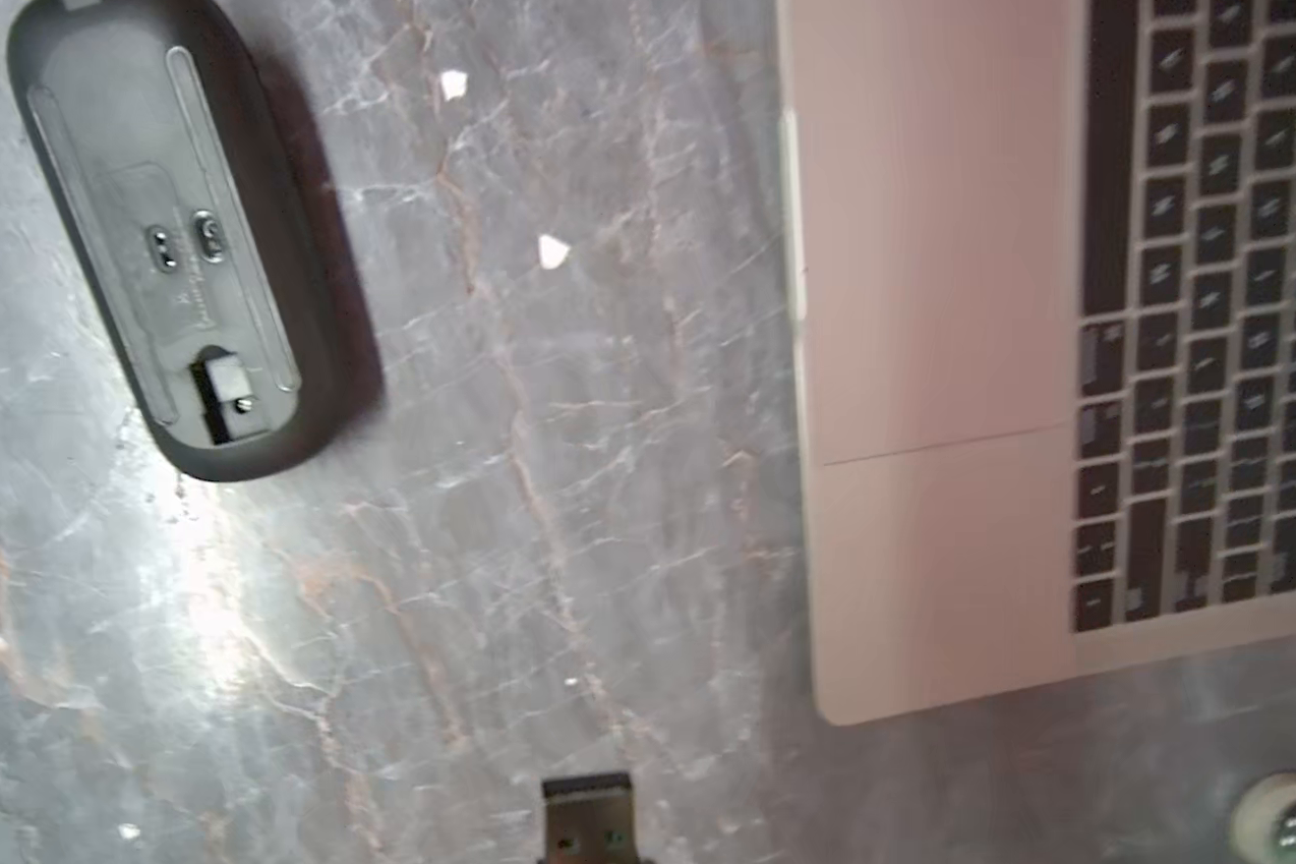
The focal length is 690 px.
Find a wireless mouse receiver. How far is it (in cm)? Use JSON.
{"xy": [138, 91], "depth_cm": 15.6}
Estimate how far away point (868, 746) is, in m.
0.248
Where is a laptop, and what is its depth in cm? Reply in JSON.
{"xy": [1182, 341], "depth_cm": 22.2}
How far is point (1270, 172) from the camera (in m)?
0.214
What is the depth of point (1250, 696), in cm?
26.5
